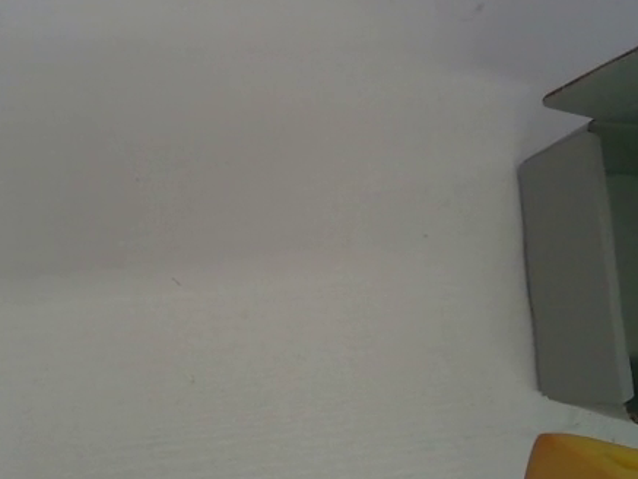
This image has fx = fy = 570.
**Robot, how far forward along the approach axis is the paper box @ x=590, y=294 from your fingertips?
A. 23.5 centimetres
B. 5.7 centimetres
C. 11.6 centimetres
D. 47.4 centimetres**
C

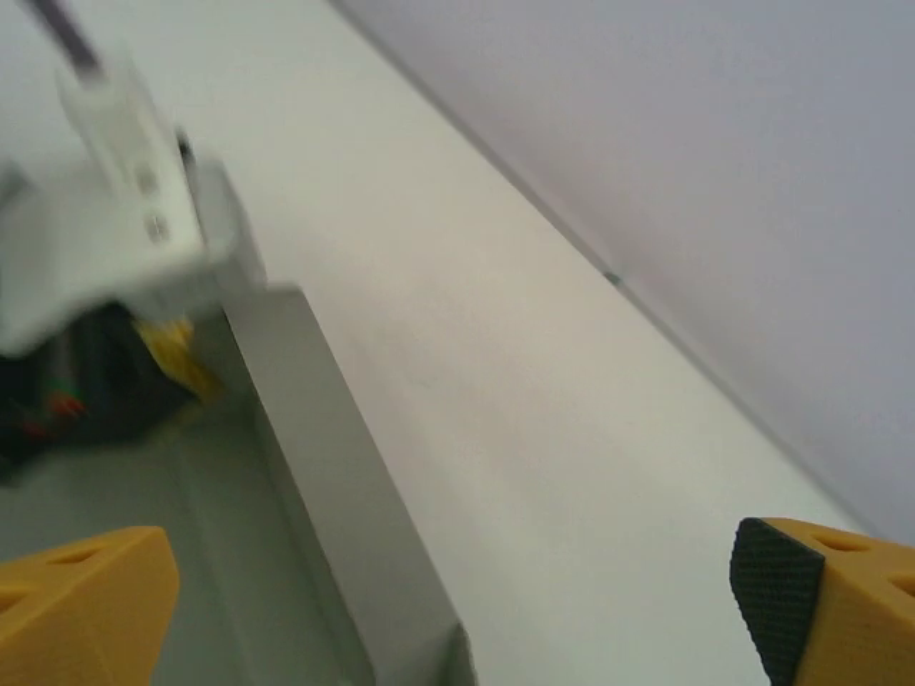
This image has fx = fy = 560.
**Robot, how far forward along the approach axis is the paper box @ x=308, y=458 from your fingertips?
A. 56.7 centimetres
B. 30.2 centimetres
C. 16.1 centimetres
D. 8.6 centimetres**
D

